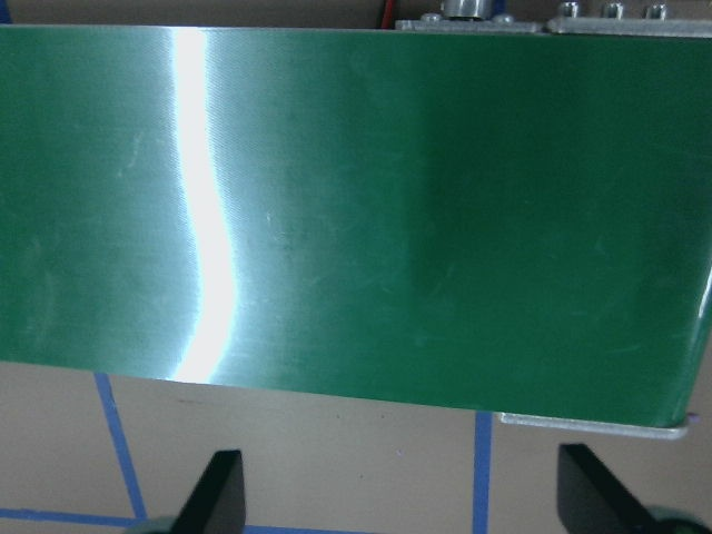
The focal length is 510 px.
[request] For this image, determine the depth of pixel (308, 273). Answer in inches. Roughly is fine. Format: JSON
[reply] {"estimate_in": 8}
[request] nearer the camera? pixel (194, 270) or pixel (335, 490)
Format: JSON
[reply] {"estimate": "pixel (194, 270)"}
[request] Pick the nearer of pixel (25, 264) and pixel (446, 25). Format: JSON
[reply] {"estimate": "pixel (446, 25)"}
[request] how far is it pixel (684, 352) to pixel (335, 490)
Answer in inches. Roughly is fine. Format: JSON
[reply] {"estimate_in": 9}
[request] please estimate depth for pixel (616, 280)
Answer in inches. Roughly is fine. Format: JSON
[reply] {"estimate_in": 8}
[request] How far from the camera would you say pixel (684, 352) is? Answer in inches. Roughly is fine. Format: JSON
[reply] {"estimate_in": 8}
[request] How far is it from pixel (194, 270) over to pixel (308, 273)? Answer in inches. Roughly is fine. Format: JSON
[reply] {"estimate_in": 2}
